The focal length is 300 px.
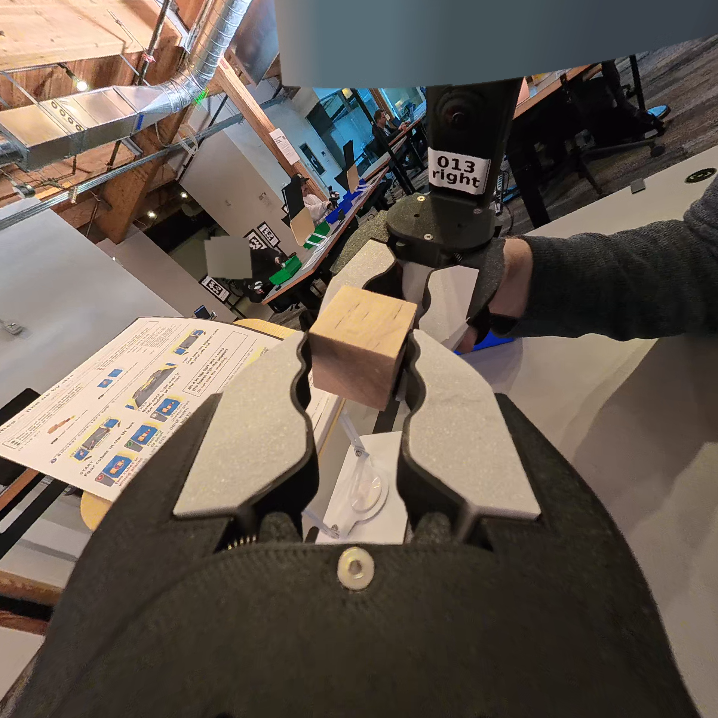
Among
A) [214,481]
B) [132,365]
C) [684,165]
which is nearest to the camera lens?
[214,481]

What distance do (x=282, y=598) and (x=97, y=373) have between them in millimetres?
584

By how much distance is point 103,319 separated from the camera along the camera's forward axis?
148.01 inches

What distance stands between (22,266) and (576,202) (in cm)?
531.2

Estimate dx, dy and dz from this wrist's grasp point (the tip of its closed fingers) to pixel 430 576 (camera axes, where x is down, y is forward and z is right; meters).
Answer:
(0.045, -0.095, 0.011)

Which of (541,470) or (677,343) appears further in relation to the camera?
(677,343)

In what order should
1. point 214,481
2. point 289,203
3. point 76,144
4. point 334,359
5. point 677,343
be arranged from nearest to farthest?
point 214,481 → point 334,359 → point 677,343 → point 289,203 → point 76,144

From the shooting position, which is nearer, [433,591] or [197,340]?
[433,591]

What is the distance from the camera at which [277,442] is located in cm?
7.5

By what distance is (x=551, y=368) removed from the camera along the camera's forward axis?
0.437m

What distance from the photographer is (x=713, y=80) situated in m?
1.884

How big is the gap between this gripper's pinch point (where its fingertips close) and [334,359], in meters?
0.018

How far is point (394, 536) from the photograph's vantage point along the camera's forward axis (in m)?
0.414

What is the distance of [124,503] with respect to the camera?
0.202ft

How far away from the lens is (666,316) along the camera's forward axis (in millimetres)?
289

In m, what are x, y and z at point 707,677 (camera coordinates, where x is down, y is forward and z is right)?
(0.219, 0.206, 0.239)

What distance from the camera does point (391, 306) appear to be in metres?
0.141

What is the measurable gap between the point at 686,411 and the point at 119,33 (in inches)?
187.86

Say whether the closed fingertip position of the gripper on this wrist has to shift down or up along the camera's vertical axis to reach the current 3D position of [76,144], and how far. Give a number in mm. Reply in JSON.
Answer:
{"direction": "up", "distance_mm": 1888}

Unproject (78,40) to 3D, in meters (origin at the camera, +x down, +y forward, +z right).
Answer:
(-2.695, 2.552, -2.375)

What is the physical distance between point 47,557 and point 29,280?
288.0 centimetres

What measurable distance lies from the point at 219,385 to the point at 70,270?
4.735m

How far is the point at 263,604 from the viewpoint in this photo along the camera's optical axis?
0.147 ft

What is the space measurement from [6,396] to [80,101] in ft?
9.420

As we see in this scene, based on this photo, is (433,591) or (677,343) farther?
(677,343)

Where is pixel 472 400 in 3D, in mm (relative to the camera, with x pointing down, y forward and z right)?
(12, 88, 33)

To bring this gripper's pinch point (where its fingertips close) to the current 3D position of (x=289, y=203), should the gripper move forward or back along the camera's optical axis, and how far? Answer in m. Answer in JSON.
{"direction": "forward", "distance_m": 2.354}
